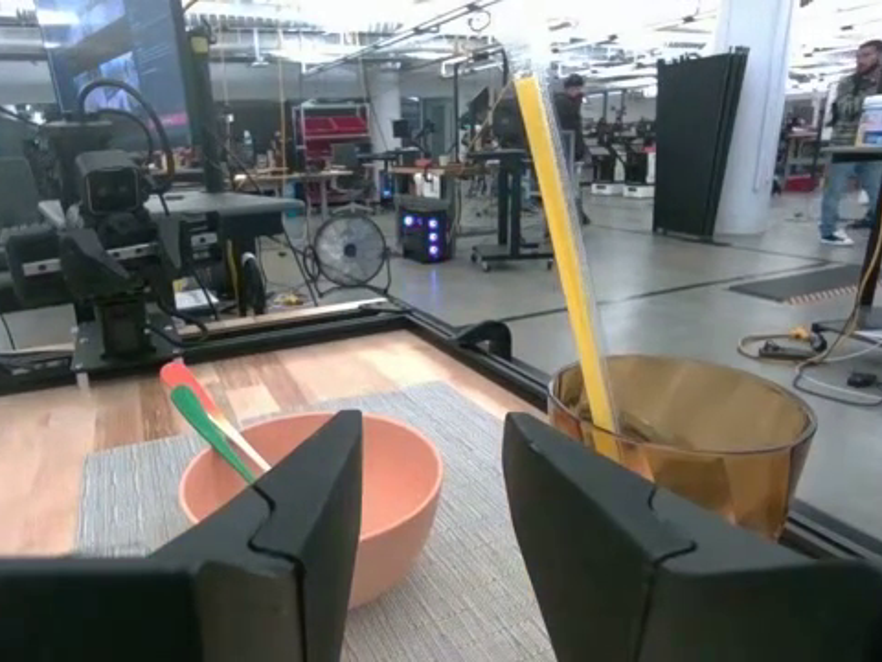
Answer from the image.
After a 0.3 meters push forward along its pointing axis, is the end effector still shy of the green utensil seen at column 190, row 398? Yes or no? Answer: no
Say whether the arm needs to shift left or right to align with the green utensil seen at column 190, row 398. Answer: Easy: left.
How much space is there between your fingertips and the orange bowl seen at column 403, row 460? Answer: Approximately 0.253 meters.
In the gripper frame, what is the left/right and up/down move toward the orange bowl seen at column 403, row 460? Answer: To center the orange bowl seen at column 403, row 460 on the tool axis, the gripper moves 0.004 meters to the right and 0.140 meters down.
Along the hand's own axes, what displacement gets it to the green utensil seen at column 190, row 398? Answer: The gripper should go 0.117 meters to the left, 0.097 meters down and 0.206 meters forward.
